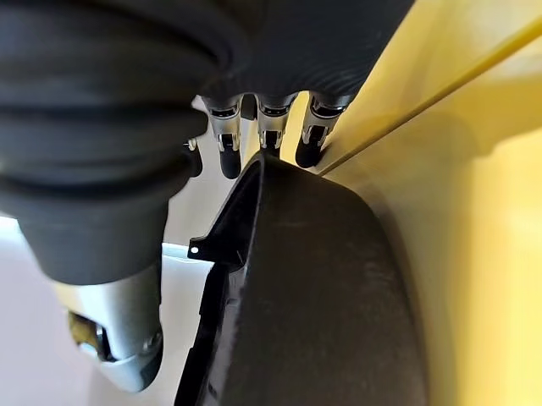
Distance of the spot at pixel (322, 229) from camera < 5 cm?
No.

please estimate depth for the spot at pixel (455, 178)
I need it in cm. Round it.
About 10 cm.

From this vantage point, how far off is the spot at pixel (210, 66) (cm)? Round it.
About 6 cm.

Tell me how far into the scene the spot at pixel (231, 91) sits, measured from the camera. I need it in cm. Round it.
About 9 cm.

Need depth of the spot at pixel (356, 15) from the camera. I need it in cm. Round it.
About 6 cm.

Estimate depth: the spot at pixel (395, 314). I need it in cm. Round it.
About 6 cm.

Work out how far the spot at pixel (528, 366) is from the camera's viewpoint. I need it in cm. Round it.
About 7 cm.

